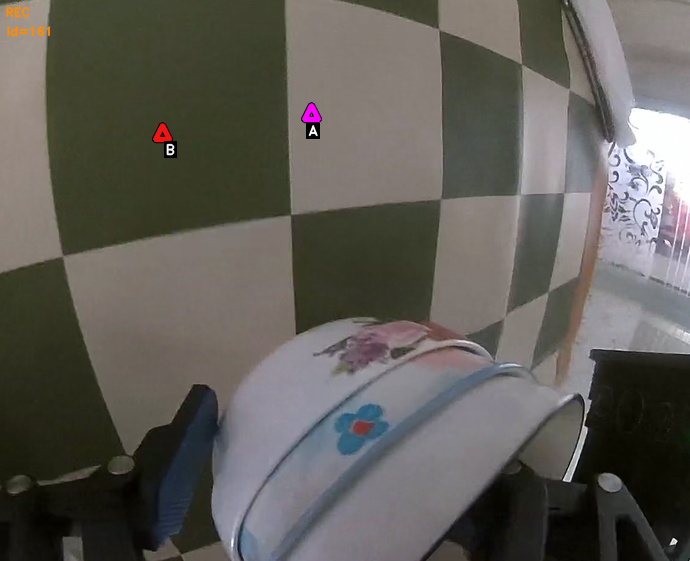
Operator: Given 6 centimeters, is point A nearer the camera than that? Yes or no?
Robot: No.
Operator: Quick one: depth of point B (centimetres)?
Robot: 9.2
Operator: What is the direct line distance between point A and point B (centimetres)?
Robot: 4.9
